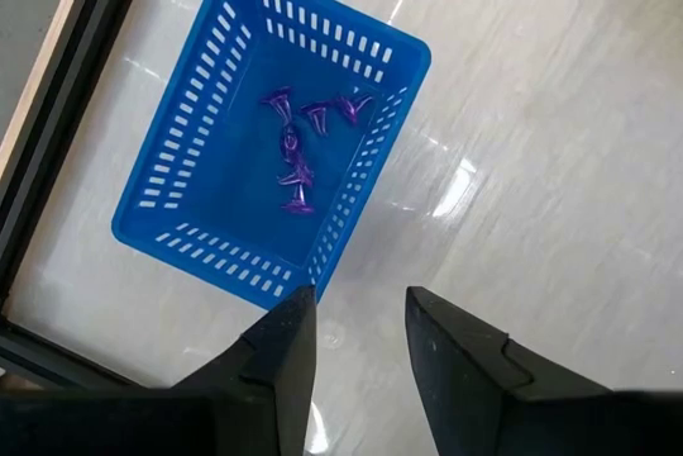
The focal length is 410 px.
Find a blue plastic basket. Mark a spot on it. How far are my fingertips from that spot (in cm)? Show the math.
Where the fingertips would meet: pixel (362, 303), depth ≈ 11.0 cm
Blue plastic basket: pixel (201, 151), depth ≈ 24.8 cm
Ahead = object depth − fingertip depth = 24.8 − 11.0 = 13.8 cm
Right of the fingertips ≈ -8.5 cm
Down from the fingertips ≈ -6.8 cm
Straight-line distance = √(ahead² + right² + down²) = √(13.8² + (-8.5)² + (-6.8)²) = 17.6 cm
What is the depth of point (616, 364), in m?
0.265
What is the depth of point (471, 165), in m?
0.256
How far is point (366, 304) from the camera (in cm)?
26.7
